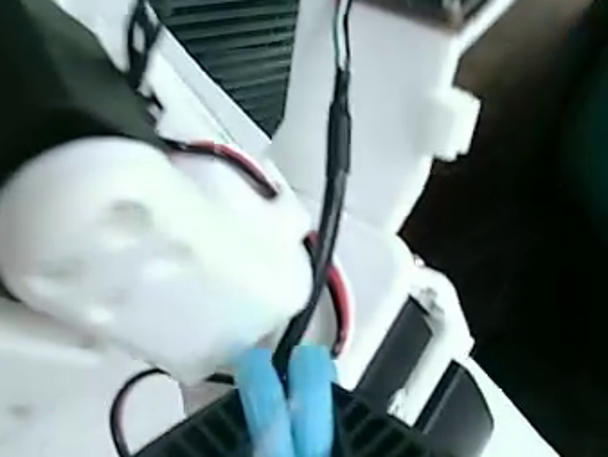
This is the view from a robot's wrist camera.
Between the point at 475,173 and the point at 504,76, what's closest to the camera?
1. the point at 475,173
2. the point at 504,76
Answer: 2
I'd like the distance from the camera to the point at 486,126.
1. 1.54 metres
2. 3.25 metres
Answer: 1
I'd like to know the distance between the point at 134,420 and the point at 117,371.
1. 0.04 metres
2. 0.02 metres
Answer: 1
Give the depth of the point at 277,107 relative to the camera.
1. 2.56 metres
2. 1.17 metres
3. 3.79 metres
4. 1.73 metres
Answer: 2
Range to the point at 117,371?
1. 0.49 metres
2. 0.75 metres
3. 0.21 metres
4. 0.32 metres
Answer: 1
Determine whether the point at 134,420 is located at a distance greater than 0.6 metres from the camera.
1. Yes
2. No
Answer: 2
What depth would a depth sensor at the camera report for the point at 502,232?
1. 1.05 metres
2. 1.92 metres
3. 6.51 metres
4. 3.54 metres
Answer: 2
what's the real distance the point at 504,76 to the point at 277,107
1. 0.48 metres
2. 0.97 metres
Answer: 1
